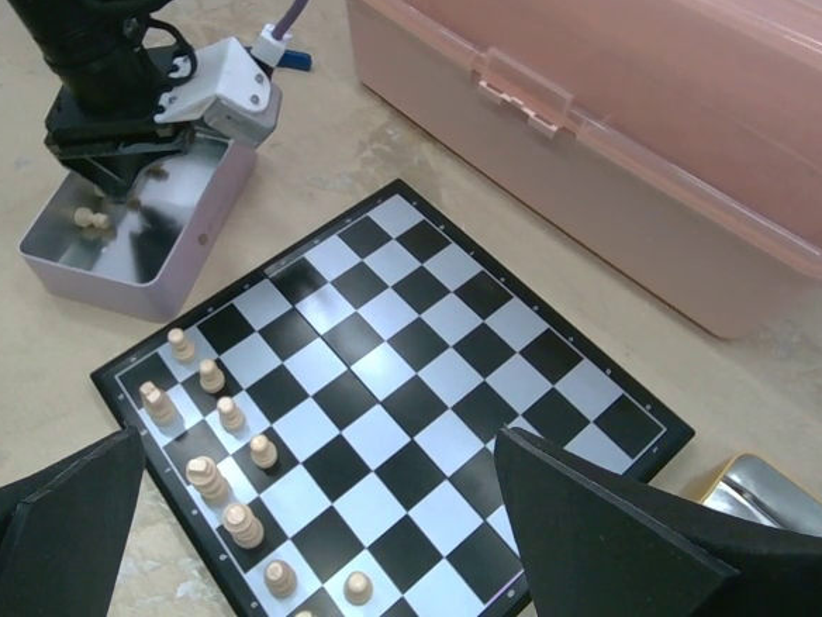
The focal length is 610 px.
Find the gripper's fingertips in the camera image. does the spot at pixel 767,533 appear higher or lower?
lower
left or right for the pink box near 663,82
right
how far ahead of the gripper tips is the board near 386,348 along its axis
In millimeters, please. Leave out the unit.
199
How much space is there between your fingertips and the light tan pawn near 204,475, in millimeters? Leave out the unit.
208
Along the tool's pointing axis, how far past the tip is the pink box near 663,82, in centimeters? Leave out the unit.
24.9
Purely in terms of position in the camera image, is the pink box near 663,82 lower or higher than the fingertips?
higher
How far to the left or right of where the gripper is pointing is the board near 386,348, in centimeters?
4.4 right
